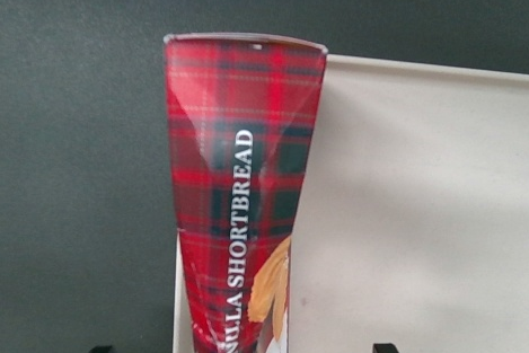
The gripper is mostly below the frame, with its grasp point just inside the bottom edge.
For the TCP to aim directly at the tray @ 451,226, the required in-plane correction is 109 mm right and 30 mm up.
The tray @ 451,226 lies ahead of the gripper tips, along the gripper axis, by 78 mm.
